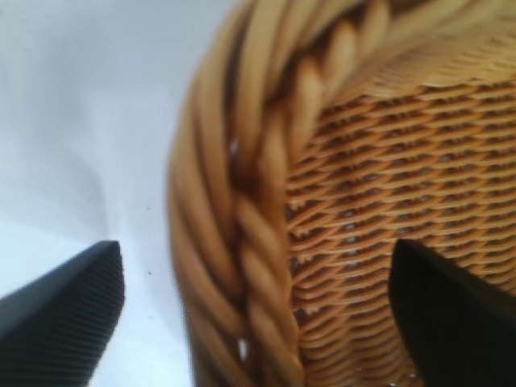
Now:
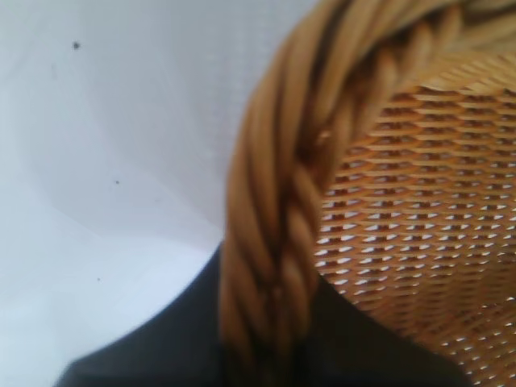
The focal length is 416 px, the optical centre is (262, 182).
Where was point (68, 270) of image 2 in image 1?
hidden
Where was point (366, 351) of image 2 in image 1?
on the gripper
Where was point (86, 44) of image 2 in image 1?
out of view
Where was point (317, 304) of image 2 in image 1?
on the gripper
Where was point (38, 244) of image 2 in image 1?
[80, 210]
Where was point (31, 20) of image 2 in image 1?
out of view
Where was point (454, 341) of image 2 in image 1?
out of view
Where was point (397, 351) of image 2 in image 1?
on the gripper
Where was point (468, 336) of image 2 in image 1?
out of view
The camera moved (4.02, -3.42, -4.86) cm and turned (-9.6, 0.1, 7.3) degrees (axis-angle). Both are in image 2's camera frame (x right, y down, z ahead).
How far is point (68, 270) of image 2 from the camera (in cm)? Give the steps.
In image 1: hidden, so can't triangulate
Estimated depth ≈ 19.7 cm
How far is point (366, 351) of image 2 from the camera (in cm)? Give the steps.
In image 1: it moves with the camera, so can't triangulate
Estimated depth ≈ 6.2 cm
